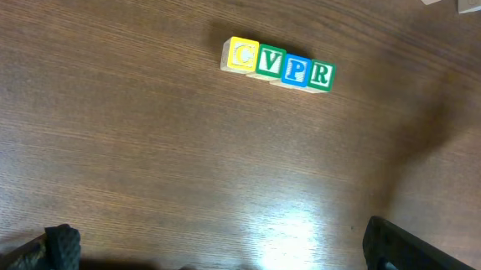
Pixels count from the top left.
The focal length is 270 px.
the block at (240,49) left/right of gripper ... right
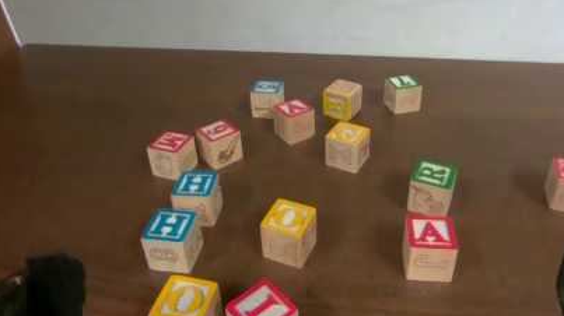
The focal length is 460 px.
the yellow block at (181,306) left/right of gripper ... left
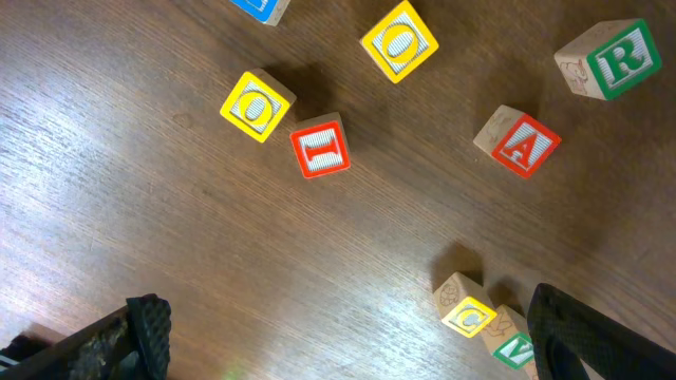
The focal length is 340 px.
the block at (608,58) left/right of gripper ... right
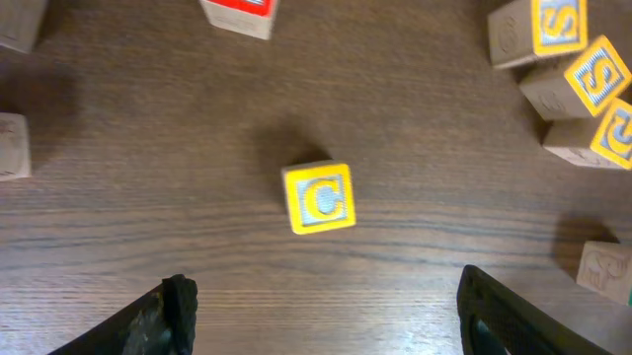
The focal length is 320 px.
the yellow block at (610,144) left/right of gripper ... right
